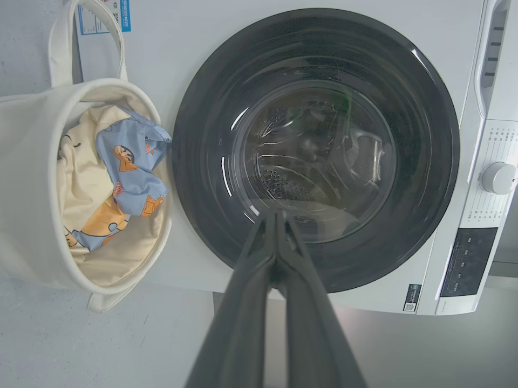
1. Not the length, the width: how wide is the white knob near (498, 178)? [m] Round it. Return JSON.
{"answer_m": 0.05}
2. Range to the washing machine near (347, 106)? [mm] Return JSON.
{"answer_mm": 473}
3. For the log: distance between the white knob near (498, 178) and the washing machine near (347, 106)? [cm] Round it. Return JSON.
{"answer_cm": 29}
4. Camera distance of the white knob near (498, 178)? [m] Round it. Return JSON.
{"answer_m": 0.45}
